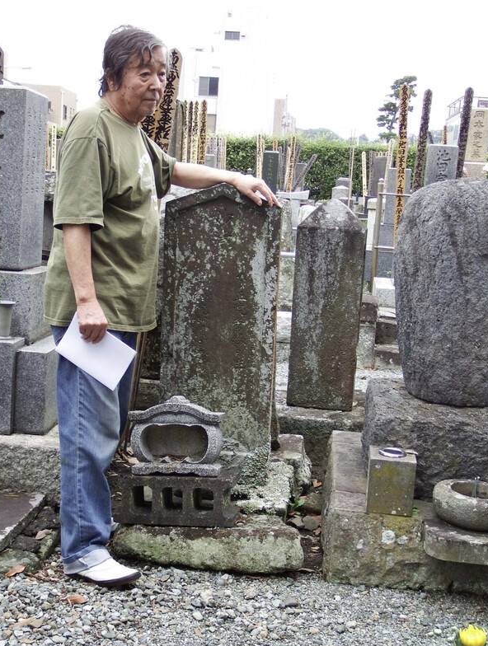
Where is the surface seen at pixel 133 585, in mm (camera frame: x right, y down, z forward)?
(-420, 994, 2496)

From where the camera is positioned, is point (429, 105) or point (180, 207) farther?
point (429, 105)

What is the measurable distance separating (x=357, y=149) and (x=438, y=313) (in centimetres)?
2426

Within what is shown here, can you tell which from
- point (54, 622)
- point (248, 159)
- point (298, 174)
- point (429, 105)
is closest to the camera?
point (54, 622)

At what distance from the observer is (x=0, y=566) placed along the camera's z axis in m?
2.54

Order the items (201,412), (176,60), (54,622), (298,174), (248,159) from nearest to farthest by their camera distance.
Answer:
(54,622)
(201,412)
(176,60)
(298,174)
(248,159)

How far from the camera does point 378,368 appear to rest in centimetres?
640

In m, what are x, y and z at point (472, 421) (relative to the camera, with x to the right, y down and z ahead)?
(0.98, 0.42, 2.82)

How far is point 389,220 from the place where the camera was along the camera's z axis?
38.1 ft

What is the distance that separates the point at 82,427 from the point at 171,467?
0.47 metres

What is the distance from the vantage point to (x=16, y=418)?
3090 mm

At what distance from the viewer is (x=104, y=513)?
2.57 m

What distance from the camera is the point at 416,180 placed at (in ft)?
26.1

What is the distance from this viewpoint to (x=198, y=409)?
273 centimetres

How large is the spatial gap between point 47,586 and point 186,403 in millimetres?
863

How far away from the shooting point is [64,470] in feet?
8.03

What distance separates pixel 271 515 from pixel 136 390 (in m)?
1.01

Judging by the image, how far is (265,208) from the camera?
283 cm

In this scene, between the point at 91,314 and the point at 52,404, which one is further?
the point at 52,404

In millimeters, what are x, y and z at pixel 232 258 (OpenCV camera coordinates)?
(-49, -282, 2875)

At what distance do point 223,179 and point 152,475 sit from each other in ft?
4.22

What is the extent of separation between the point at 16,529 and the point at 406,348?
73.6 inches

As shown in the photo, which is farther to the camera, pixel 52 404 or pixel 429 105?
pixel 429 105
